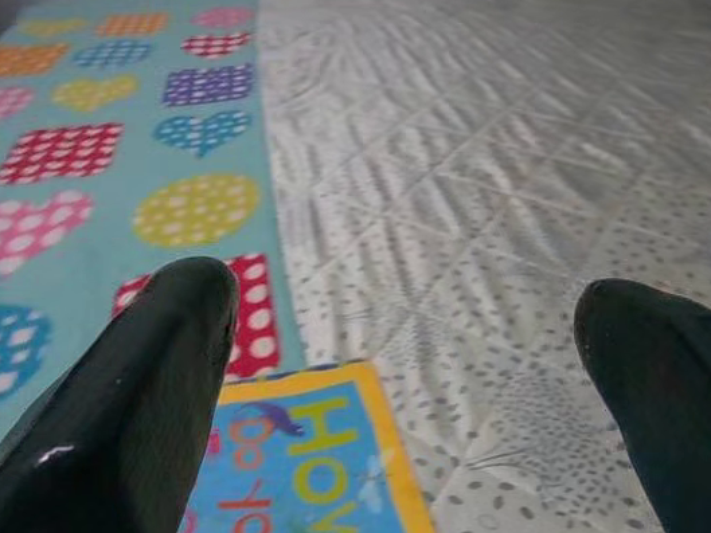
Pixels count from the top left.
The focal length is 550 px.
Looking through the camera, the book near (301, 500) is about 0.330 m away.
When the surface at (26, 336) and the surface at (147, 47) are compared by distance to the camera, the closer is the surface at (26, 336).
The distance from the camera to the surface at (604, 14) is 1.048 m.
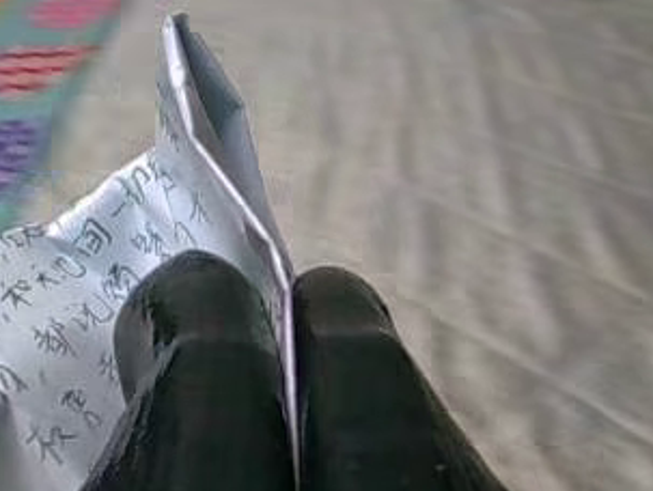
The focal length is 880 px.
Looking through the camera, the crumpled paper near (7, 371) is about 0.100 m away.
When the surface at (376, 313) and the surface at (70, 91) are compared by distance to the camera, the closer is the surface at (376, 313).
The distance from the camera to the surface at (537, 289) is 0.593 m.
